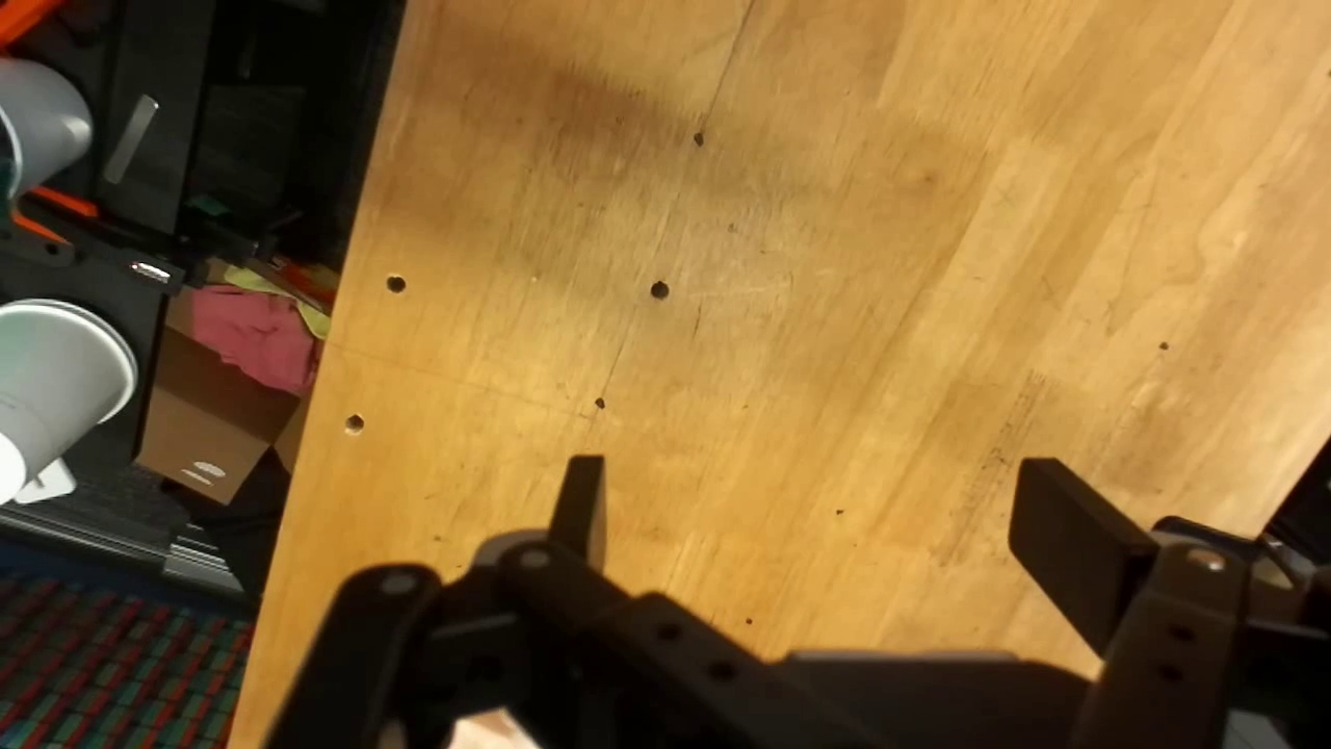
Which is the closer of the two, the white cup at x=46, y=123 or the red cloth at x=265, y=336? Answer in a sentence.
It's the white cup.
